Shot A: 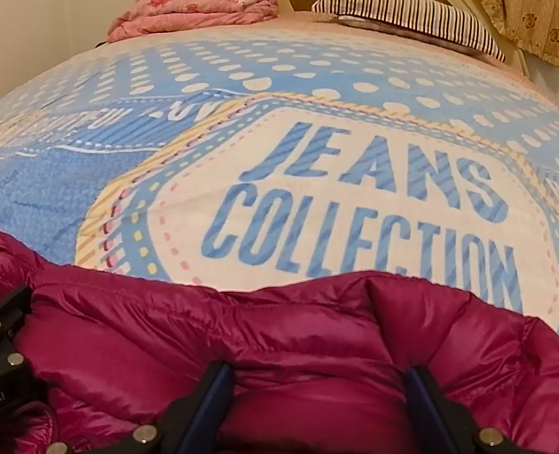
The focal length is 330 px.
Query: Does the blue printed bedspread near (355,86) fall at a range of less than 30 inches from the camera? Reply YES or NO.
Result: YES.
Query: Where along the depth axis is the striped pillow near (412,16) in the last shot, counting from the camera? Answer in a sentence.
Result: From the lens, the striped pillow near (412,16) in the last shot is about 33.2 inches away.
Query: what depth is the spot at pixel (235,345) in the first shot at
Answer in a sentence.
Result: The spot at pixel (235,345) in the first shot appears at a camera distance of 4.1 inches.
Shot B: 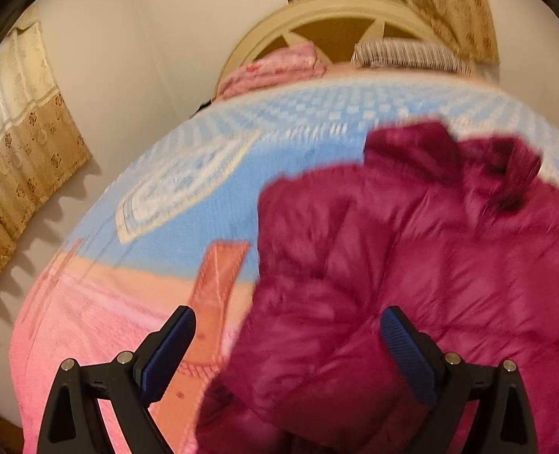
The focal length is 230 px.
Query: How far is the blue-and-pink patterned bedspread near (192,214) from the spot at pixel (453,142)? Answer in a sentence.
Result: The straight-line distance between the blue-and-pink patterned bedspread near (192,214) and the spot at pixel (453,142) is 12.8 inches.
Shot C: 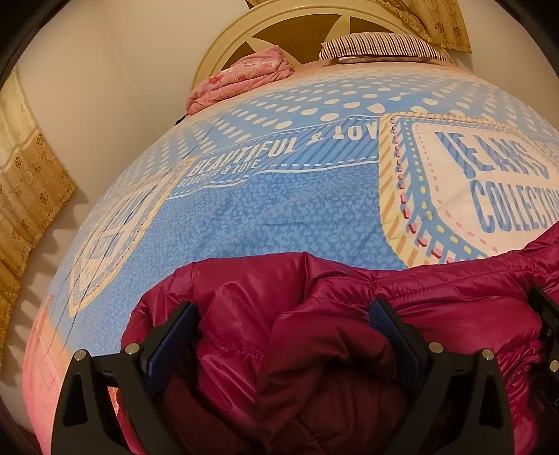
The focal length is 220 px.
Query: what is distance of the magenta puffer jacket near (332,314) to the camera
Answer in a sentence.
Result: In camera coordinates, the magenta puffer jacket near (332,314) has a depth of 3.5 inches.
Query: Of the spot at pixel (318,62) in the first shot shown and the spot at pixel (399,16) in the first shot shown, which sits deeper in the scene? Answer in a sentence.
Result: Comparing the spot at pixel (399,16) in the first shot shown and the spot at pixel (318,62) in the first shot shown, the more distant object is the spot at pixel (399,16) in the first shot shown.
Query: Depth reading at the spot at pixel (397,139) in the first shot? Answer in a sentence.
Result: Along the camera's viewing axis, the spot at pixel (397,139) in the first shot is 9.8 inches out.
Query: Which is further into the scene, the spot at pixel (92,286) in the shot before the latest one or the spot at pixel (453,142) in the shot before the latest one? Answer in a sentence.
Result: Looking at the spot at pixel (92,286) in the shot before the latest one and the spot at pixel (453,142) in the shot before the latest one, the one further back is the spot at pixel (92,286) in the shot before the latest one.
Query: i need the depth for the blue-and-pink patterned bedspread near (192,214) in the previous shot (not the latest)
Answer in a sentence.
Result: The blue-and-pink patterned bedspread near (192,214) in the previous shot (not the latest) is at a depth of 12.3 inches.
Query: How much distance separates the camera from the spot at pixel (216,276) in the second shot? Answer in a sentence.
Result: The z-distance from the camera to the spot at pixel (216,276) in the second shot is 8.6 inches.
